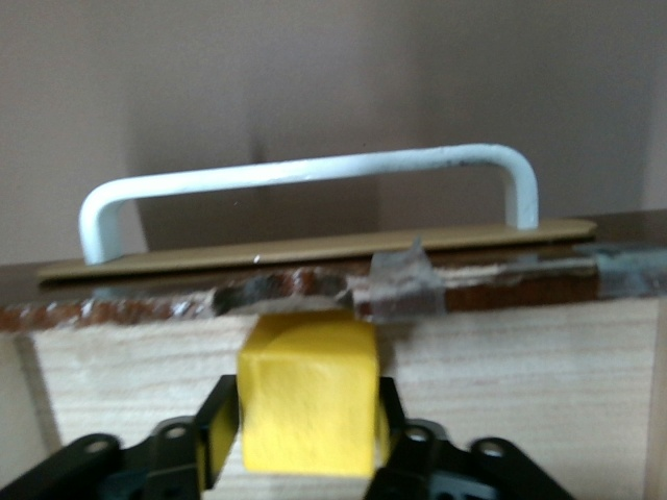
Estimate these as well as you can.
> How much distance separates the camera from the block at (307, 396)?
about 13.9 centimetres
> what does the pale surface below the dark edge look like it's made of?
light-coloured wood
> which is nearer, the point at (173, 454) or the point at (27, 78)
the point at (173, 454)
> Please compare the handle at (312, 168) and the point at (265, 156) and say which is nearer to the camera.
the handle at (312, 168)
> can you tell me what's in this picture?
a black gripper is holding a yellow block in front of a pale wooden surface, just below a worn brown edge with tape on it and a white handle on top.
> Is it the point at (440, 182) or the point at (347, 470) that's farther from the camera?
the point at (440, 182)
